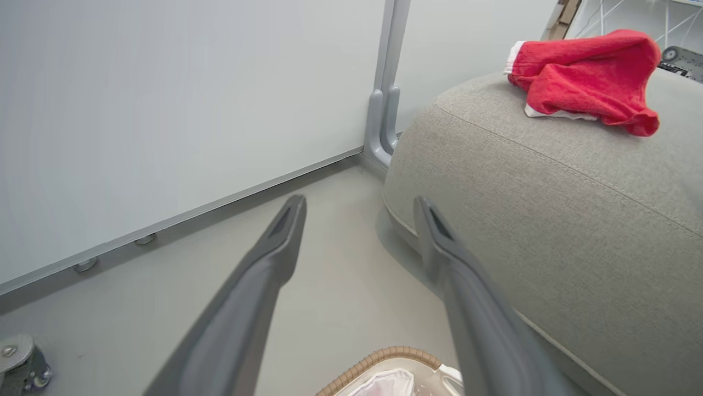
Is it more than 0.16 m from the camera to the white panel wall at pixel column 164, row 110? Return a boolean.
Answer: True
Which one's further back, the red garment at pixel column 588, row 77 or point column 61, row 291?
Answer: point column 61, row 291
